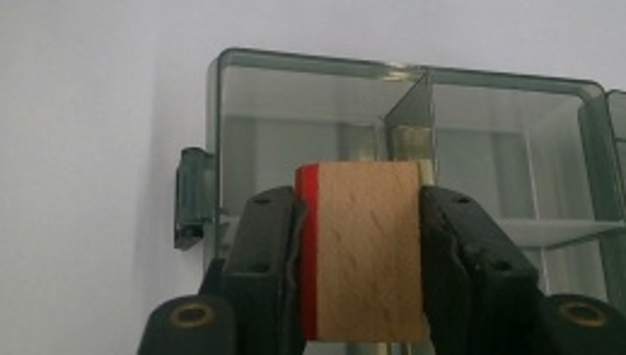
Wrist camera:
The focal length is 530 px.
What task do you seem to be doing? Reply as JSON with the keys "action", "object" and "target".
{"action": "place or pick up", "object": "wooden block", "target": "clear divided box"}

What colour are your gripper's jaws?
Your gripper's jaws are black.

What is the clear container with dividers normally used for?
Storing and sorting small items

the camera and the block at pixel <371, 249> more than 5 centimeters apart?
Yes

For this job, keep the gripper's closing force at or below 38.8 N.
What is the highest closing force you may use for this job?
The highest closing force you may use is 38.8 N.

